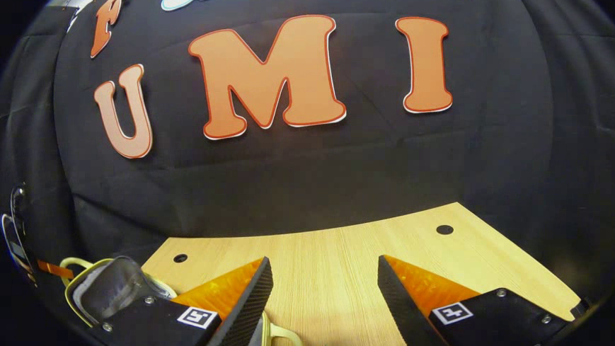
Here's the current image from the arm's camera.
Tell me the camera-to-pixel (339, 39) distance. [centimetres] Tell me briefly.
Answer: 44 cm, roughly.
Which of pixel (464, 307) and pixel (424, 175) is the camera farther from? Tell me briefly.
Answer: That's pixel (424, 175).
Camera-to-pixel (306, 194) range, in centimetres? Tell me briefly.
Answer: Maybe 63 cm.
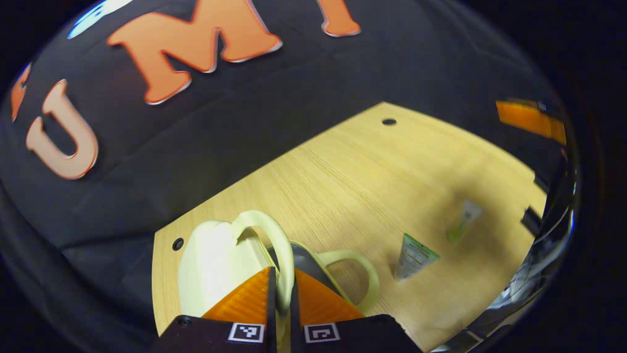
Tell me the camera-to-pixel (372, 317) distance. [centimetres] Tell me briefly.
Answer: 6 cm, roughly.
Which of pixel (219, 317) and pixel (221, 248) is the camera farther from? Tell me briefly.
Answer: That's pixel (221, 248).
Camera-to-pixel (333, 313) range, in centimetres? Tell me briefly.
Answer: Maybe 7 cm.
